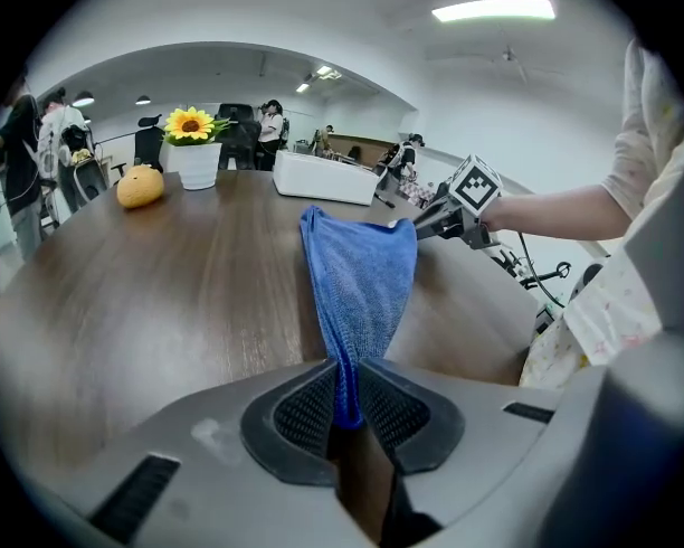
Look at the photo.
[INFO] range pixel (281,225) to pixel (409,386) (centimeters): 25.0
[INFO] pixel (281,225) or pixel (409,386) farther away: pixel (281,225)
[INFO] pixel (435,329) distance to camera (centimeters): 15.8
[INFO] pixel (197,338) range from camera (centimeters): 9.3
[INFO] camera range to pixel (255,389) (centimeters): 6.4
